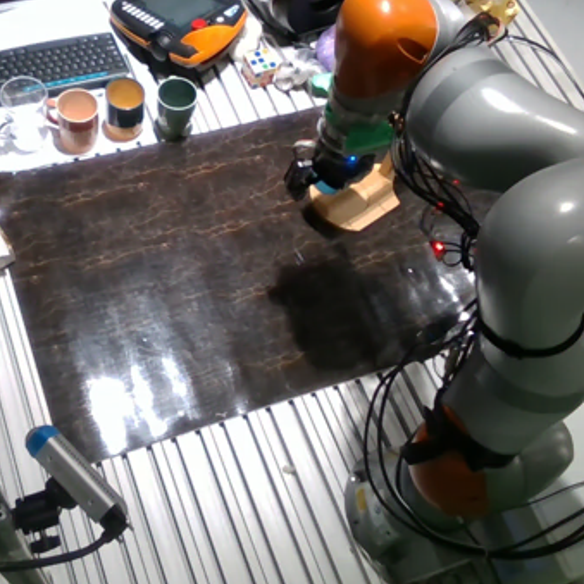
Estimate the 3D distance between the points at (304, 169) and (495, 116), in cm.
43.8
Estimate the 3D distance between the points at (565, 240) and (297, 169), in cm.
58.9
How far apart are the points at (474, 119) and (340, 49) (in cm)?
25.7
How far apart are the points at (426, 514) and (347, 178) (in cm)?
58.2
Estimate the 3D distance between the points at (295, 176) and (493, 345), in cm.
49.6
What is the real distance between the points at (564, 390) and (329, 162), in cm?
52.1
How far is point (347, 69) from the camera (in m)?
1.019
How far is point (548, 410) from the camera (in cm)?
84.7
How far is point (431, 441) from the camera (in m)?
0.949
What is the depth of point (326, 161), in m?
1.211
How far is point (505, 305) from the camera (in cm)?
74.9
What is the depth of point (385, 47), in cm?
95.3
